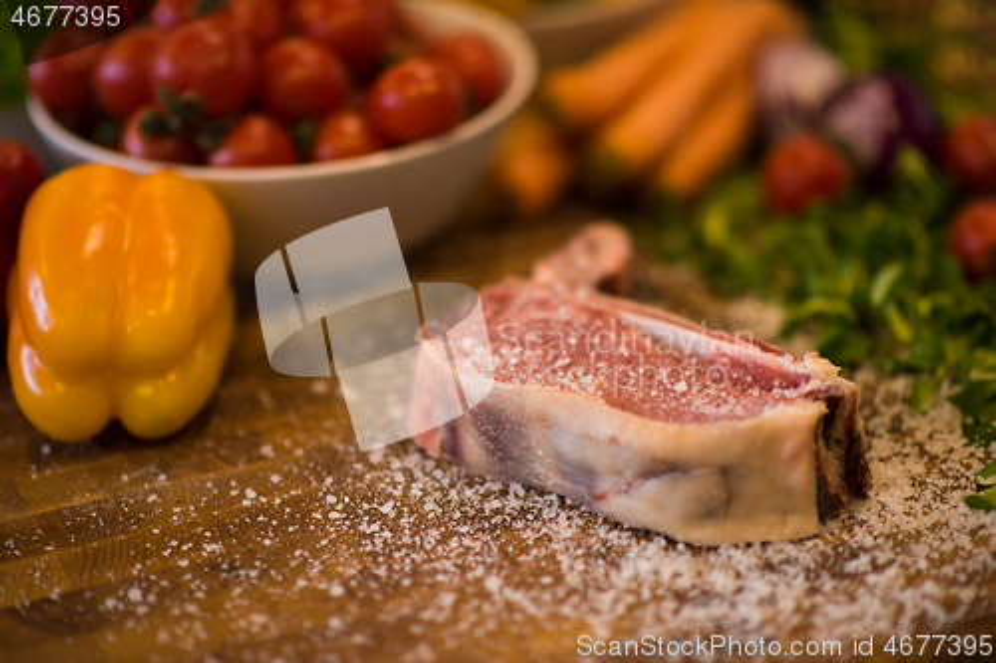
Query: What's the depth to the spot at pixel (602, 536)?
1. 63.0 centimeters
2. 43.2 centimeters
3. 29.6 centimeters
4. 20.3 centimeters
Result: 2
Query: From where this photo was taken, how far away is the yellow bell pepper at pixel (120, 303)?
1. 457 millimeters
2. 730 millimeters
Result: 1
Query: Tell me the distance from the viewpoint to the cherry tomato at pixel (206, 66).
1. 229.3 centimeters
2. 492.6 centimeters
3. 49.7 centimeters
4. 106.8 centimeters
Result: 3
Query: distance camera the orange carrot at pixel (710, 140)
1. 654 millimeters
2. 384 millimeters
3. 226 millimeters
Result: 1
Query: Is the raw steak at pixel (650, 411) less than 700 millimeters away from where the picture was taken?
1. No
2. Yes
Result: 2
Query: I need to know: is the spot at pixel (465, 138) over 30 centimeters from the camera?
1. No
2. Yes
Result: 2
